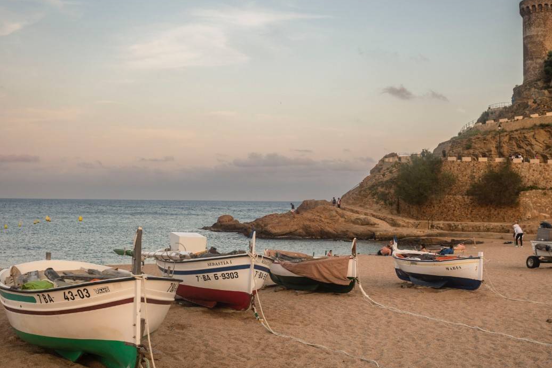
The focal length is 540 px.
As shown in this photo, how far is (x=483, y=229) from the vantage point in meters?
38.6

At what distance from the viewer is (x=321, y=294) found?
556 inches

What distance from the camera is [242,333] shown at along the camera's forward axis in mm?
10032

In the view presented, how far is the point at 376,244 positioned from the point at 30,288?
29880 millimetres

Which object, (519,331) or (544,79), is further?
(544,79)

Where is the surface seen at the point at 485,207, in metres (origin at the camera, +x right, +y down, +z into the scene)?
(17.24, 1.94, 43.40)

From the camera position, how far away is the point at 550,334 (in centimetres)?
951

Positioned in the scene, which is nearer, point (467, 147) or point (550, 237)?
point (550, 237)

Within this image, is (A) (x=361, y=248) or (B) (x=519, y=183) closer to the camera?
(A) (x=361, y=248)

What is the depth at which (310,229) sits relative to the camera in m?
41.5

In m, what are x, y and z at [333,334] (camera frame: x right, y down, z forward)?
(1.07, 2.79, 9.96)

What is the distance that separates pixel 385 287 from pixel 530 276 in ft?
16.8

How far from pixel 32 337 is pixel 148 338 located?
1.96 meters

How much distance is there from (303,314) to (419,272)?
4384 millimetres

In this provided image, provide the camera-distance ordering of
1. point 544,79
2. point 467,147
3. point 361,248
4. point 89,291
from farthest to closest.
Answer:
point 544,79 → point 467,147 → point 361,248 → point 89,291

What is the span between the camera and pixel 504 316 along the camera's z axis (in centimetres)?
1111

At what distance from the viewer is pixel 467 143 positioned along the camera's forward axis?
2054 inches

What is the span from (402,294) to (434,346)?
526 centimetres

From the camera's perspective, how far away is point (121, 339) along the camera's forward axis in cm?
716

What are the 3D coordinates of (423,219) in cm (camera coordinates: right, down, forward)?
(1249, 299, 4486)

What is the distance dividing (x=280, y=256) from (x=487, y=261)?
10.7 m

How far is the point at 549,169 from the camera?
44.0 m

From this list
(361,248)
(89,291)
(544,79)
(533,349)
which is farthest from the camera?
(544,79)
